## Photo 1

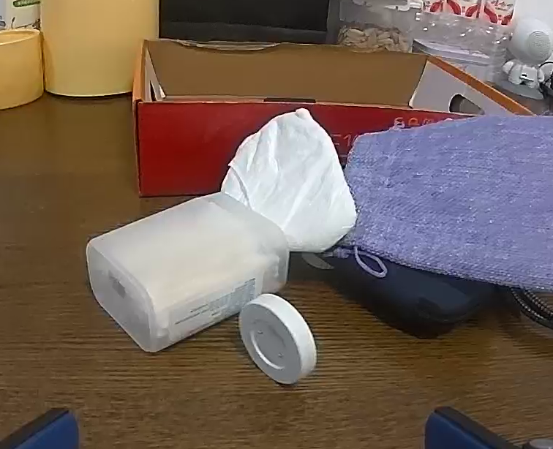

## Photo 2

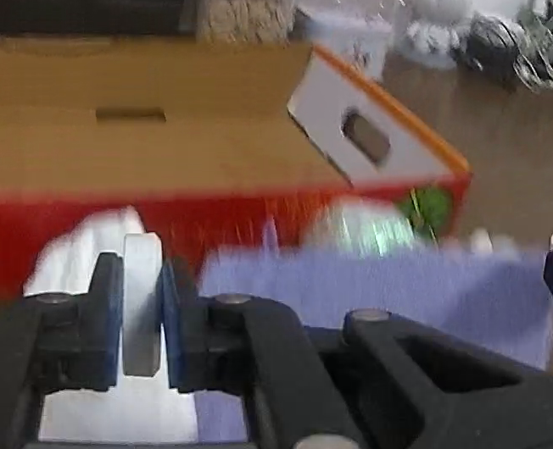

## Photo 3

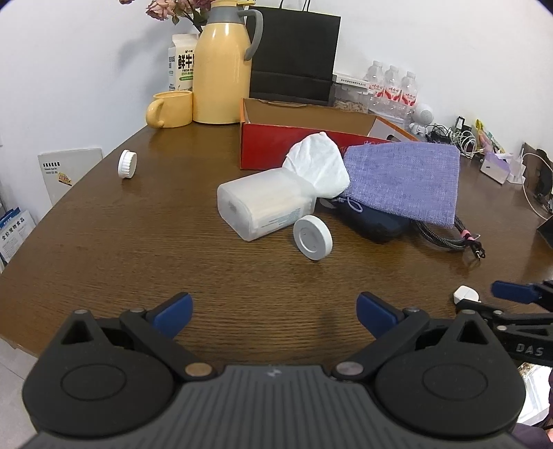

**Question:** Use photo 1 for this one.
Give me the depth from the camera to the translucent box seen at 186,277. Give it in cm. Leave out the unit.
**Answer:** 24.9

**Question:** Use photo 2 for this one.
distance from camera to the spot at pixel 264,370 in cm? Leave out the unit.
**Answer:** 8.5

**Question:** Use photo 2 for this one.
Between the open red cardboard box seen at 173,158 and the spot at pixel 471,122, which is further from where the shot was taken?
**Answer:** spot at pixel 471,122

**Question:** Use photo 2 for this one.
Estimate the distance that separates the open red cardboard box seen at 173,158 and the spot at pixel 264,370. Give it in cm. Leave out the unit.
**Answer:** 40.6

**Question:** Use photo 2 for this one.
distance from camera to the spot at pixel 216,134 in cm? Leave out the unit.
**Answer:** 52.3

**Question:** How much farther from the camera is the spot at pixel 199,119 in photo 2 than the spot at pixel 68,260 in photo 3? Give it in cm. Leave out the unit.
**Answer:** 34.0

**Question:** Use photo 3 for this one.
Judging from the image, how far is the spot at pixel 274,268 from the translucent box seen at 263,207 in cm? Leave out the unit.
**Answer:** 5.7

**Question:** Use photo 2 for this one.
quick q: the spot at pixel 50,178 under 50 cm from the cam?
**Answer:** yes

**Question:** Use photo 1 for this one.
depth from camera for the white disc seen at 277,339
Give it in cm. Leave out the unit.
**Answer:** 22.6

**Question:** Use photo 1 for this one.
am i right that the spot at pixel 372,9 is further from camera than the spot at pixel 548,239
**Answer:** yes

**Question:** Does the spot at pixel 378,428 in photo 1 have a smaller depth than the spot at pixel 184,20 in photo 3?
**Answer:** yes

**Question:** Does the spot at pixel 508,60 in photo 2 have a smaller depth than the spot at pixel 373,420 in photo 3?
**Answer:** no

